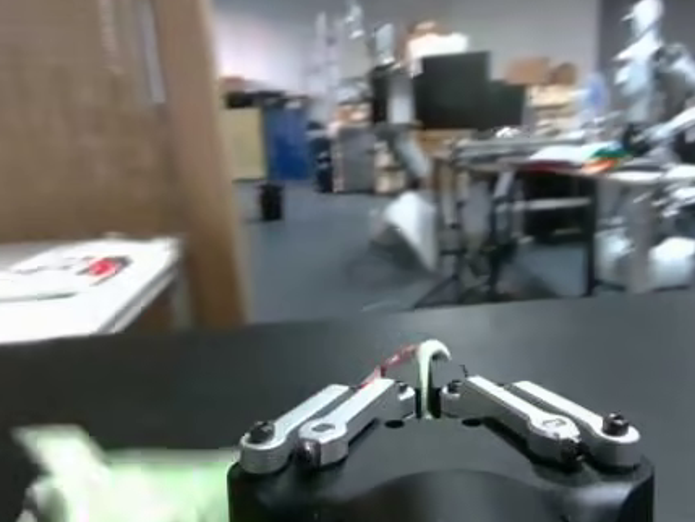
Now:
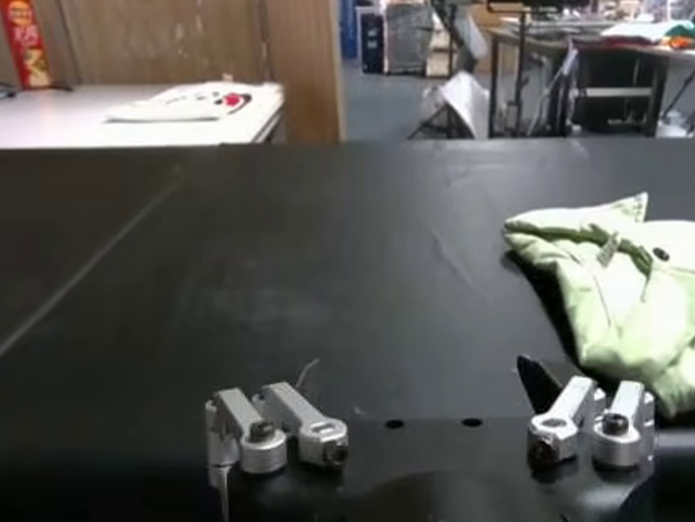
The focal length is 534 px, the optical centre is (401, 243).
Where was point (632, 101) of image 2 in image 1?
[574, 211]
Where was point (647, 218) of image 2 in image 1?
hidden
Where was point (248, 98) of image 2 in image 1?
[126, 261]
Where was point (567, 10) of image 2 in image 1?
[501, 131]
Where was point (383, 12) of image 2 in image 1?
[332, 135]
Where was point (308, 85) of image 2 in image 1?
[213, 233]
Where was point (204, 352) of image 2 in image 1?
out of view
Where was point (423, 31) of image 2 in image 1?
[368, 153]
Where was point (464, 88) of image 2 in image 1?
[409, 208]
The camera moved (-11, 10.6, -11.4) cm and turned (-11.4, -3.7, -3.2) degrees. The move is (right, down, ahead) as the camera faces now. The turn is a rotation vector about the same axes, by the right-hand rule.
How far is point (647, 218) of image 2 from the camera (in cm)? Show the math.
In image 1: hidden, so can't triangulate
Depth by eye ≈ 52.4 cm
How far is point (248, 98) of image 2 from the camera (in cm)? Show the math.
In image 1: (126, 261)
Lens distortion: small
Without the rotation = (126, 261) rotated by (11.4, 3.7, 3.2) degrees = (167, 141)
Shift in x = 167 - 248 = -81 px
Pixels from centre = 167 - 401 = -234 px
Depth = (focal length × move right - pixels from centre × move ahead) / shift = (534 × (-11) - (-234) × (-11.4)) / (-81) = (-5874 - 2667.6) / (-81) = -8541.6 / (-81) = 105.5 cm
